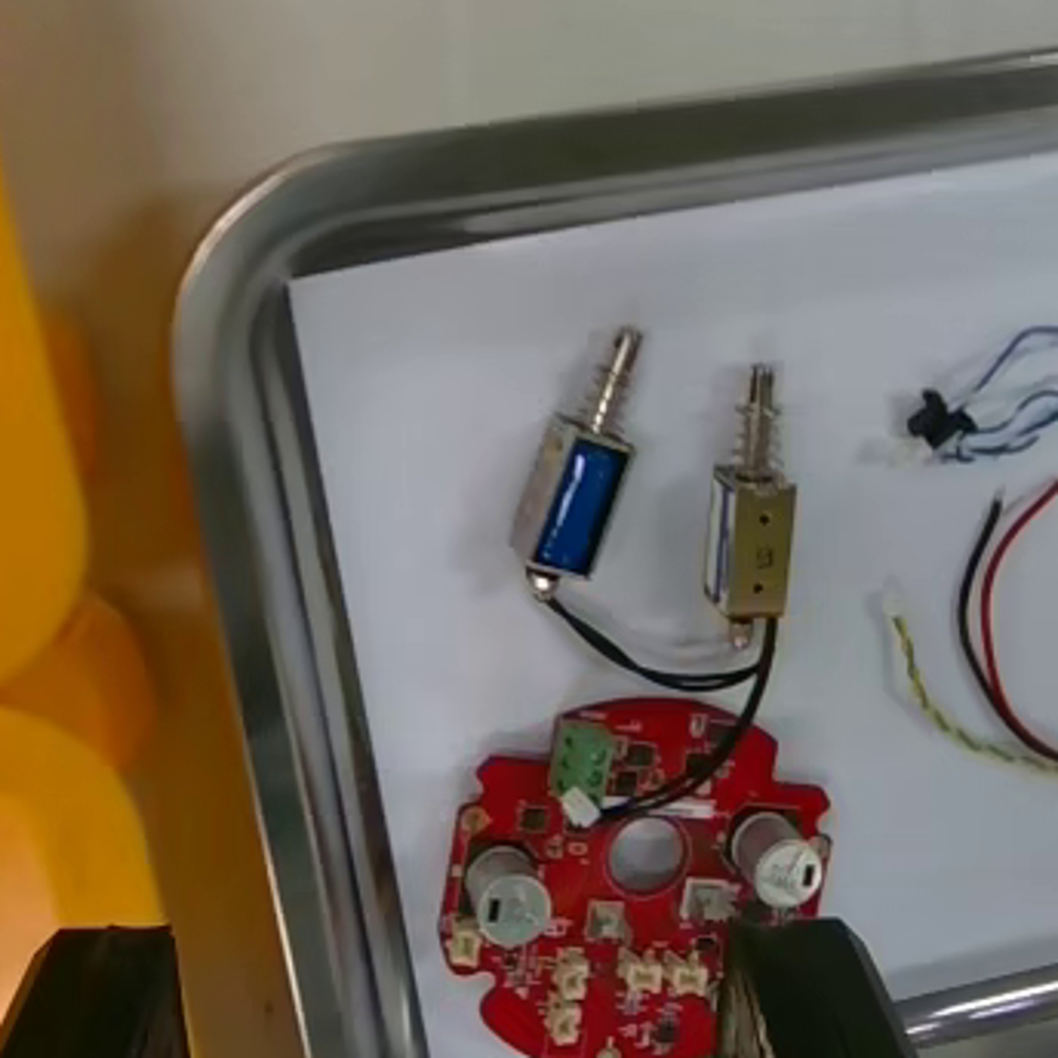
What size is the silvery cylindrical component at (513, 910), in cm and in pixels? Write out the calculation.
Actual size ≈ 2.1 cm
Endpoints: (484, 851), (529, 942)
Size in the image = sqrt((529 - 484)^2 + (942 - 851)^2) = 102 px
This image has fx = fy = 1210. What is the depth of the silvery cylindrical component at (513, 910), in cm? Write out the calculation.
Distance from the camera = focal length * actual size / size in the image = 1210 * 2.1 / 102 = 24.9 cm
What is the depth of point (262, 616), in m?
0.23
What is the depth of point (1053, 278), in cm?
26.4
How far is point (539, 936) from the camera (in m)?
0.27
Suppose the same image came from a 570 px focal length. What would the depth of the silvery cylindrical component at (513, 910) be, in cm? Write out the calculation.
Distance from the camera = focal length * actual size / size in the image = 570 * 2.1 / 102 = 11.7 cm
